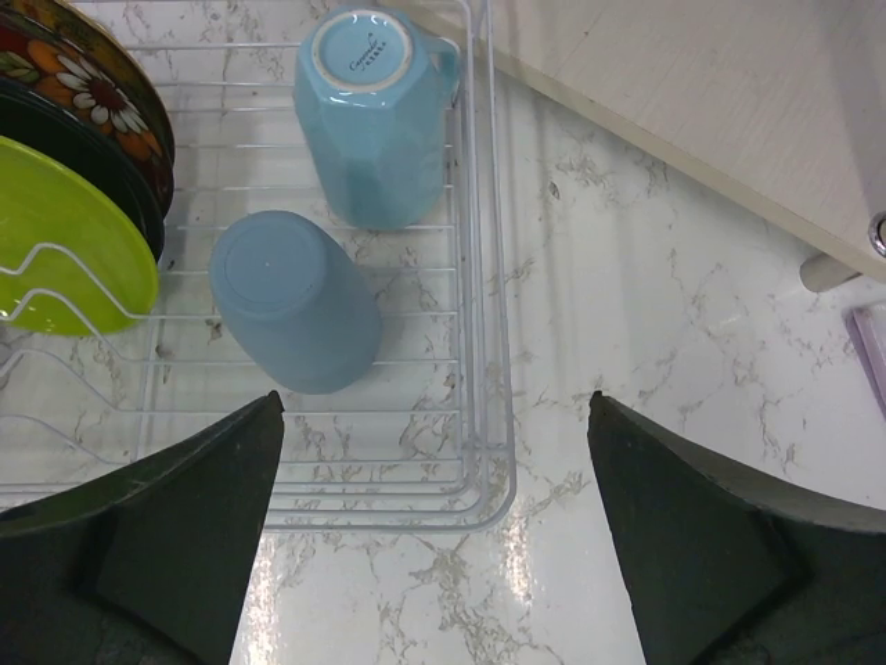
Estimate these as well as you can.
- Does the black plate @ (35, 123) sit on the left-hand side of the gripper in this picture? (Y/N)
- Y
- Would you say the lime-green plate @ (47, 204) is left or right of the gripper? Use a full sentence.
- Horizontally, the lime-green plate @ (47, 204) is offset from the gripper to the left.
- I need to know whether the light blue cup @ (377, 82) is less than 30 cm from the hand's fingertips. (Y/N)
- Y
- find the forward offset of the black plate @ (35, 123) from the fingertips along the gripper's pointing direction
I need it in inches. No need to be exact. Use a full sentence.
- The approach-axis offset between the TCP and the black plate @ (35, 123) is 6 in.
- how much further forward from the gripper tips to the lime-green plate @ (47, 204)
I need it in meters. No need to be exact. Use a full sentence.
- Ignoring sideways offset, the lime-green plate @ (47, 204) is ahead of the fingertips along the gripper's pointing direction by 0.14 m.
